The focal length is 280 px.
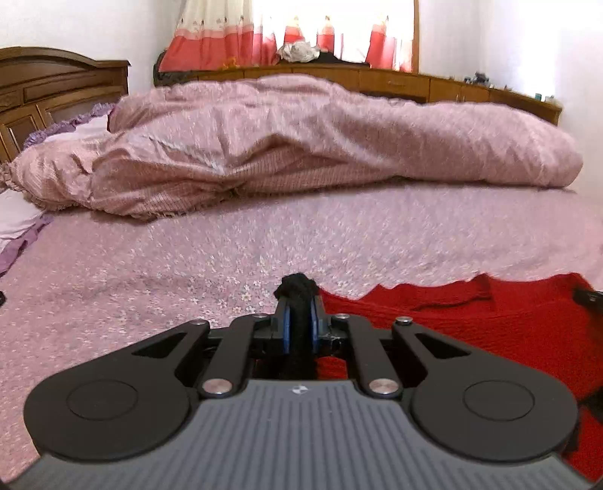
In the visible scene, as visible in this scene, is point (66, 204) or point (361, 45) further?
point (361, 45)

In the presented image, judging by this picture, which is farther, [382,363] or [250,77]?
[250,77]

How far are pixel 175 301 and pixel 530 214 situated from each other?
2.165 feet

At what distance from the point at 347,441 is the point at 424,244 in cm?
38.0

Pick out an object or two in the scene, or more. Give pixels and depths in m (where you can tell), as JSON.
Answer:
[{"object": "low wooden cabinet", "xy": [396, 81], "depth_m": 1.926}, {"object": "wooden headboard", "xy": [56, 87]}, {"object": "floral pink bedsheet", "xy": [188, 271], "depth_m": 0.343}]

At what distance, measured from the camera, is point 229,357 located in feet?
0.237

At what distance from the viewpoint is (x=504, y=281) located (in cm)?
28.6

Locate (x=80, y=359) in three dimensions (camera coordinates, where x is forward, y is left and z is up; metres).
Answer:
(0.207, 0.231, -0.129)

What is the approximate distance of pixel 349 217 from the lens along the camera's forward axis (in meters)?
0.453

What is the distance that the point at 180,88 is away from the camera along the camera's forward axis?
79.9 cm

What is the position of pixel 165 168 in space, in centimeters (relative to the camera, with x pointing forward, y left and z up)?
(44.9, 24.1, 12.2)

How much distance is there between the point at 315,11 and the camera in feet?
6.337

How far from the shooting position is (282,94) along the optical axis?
0.822m

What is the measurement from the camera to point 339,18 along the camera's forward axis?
6.307 feet

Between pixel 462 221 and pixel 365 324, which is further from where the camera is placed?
pixel 462 221

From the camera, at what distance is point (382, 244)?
385mm

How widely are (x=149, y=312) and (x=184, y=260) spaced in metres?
0.102

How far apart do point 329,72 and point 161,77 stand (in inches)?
54.37
